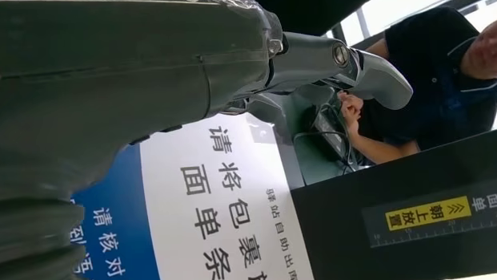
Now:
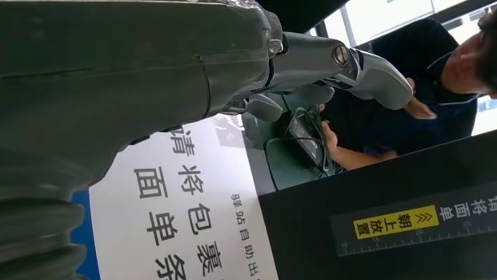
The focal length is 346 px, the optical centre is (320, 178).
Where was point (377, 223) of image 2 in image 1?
[409, 214]
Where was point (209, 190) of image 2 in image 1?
[246, 186]
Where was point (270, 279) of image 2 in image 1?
[304, 270]
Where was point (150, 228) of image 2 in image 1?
[197, 223]
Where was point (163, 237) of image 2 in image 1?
[209, 231]
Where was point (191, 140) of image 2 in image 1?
[228, 138]
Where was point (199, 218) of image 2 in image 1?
[239, 213]
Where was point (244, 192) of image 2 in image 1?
[277, 187]
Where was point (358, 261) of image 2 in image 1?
[391, 252]
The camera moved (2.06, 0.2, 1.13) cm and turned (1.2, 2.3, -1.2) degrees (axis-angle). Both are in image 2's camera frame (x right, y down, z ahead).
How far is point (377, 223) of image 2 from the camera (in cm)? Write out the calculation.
In image 1: (409, 214)
Lens distortion: small
Without the rotation = (409, 214) rotated by (-1.2, -2.3, 1.2) degrees = (394, 223)
Disparity in x = 394 - 377 = 17 px
Pixels from centre = 394 - 320 = 74 px
Depth = (focal length * move right - pixels from centre * move ahead) / disparity = (346 * 2.06 - 74 * 1.13) / 17 = (712.76 - 83.62) / 17 = 629.14 / 17 = 37.0 cm
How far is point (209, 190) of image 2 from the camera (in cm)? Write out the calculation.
In image 1: (246, 186)
Lens distortion: small
Without the rotation = (246, 186) rotated by (-1.2, -2.3, 1.2) degrees = (231, 192)
Disparity in x = 231 - 209 = 22 px
Pixels from centre = 231 - 320 = -89 px
Depth = (focal length * move right - pixels from centre * move ahead) / disparity = (346 * 2.06 - (-89) * 1.13) / 22 = (712.76 - (-100.57)) / 22 = 813.33 / 22 = 37.0 cm
